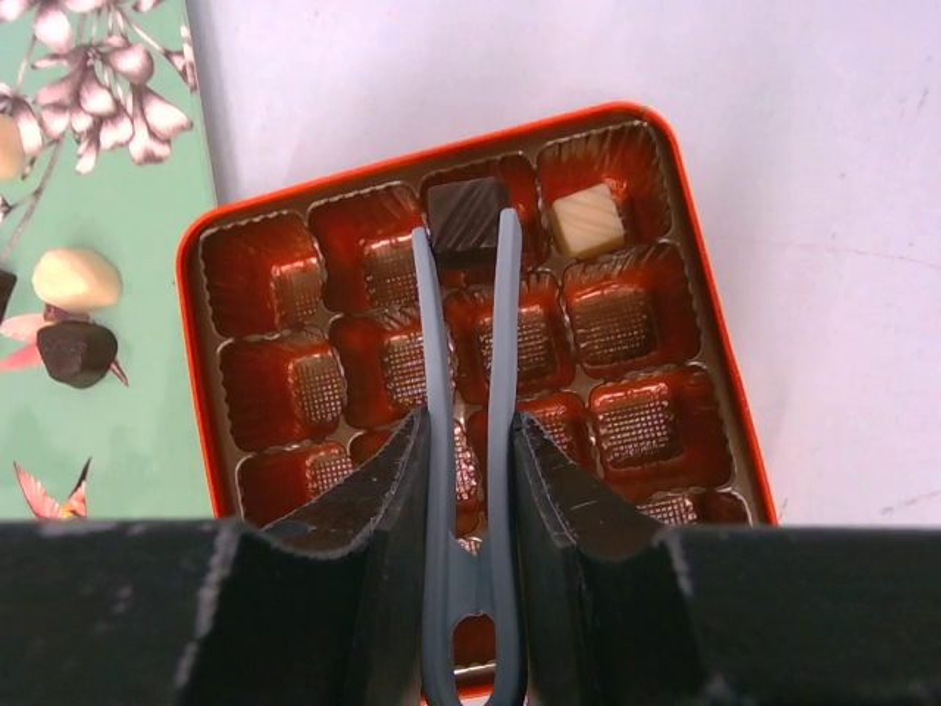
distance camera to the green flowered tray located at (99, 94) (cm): 28
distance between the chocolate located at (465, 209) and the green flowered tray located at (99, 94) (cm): 22
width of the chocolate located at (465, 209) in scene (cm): 2
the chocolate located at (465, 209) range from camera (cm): 18
